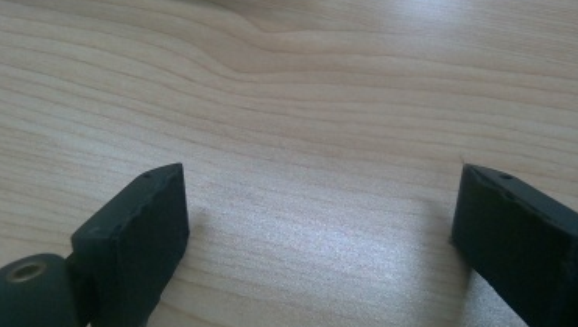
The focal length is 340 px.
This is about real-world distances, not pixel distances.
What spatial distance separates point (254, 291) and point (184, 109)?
70 mm

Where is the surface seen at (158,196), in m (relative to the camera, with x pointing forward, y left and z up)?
(0.073, 0.028, -0.007)

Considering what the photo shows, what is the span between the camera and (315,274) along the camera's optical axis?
3.83 inches

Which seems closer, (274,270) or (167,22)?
(274,270)

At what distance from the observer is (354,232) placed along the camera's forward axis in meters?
0.10

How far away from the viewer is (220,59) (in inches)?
5.42

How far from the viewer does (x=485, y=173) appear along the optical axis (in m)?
0.08

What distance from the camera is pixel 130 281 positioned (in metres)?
0.06

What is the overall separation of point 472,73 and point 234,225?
10.9 cm

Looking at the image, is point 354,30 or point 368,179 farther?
point 354,30

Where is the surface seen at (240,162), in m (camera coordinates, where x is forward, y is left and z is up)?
(0.115, 0.016, 0.000)

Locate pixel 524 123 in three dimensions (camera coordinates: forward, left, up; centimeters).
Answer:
(12.2, -8.6, 1.4)

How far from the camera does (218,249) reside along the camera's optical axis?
0.10 meters

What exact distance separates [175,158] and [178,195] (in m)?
0.04

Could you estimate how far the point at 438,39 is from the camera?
14.3 cm

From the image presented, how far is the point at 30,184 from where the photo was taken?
0.11m

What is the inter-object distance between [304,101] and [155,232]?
7.5 cm

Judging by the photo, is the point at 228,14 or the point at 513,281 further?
the point at 228,14

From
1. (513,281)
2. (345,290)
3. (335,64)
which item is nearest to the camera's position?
(513,281)

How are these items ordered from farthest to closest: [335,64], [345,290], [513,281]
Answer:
1. [335,64]
2. [345,290]
3. [513,281]

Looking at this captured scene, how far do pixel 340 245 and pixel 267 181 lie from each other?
0.03 metres

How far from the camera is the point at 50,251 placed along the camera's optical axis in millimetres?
100

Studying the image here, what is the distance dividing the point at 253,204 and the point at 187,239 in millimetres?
22
